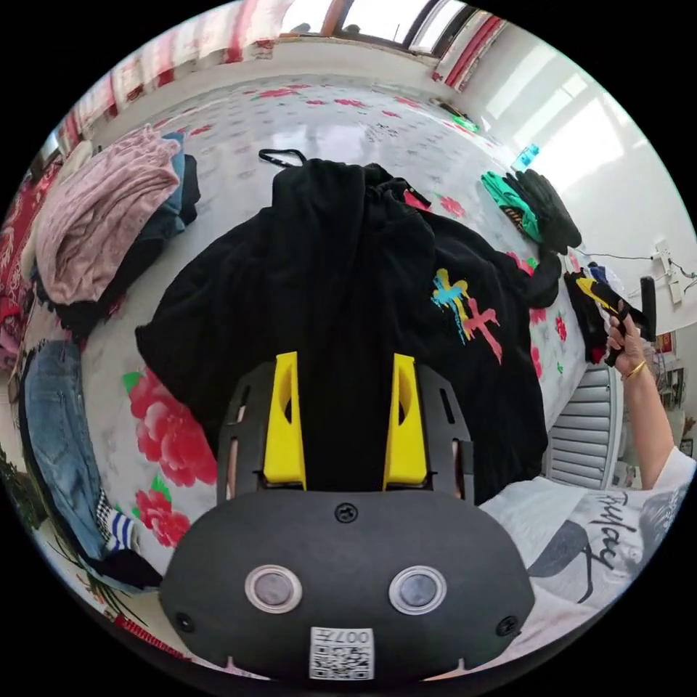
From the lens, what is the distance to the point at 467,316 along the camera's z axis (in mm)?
305

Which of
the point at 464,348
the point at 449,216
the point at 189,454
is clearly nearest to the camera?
the point at 189,454

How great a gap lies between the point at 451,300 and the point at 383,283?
0.13 metres

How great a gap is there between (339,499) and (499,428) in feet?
1.20

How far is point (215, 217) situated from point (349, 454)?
455 millimetres

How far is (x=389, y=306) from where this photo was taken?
10.53 inches

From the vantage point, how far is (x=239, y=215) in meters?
0.28

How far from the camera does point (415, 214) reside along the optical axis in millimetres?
251

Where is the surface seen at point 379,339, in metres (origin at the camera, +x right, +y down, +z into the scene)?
(0.035, -0.020, 0.267)

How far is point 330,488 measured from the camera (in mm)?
230

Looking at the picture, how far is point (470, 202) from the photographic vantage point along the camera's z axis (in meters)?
0.43

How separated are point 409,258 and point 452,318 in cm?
11.6

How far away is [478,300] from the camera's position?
12.31 inches

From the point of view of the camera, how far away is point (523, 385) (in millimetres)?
300

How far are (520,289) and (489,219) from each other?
263mm

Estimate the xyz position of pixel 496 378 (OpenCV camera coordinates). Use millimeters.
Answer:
(245, 41, 296)

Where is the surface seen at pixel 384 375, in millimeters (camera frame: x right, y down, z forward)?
(41, 27, 264)

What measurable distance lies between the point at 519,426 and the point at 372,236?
0.42 m

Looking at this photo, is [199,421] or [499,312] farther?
[499,312]

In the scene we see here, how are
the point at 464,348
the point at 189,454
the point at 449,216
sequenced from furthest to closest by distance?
the point at 449,216 > the point at 464,348 > the point at 189,454

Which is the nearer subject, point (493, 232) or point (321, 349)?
point (321, 349)

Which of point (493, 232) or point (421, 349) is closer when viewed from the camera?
point (421, 349)

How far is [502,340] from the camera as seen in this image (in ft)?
1.01
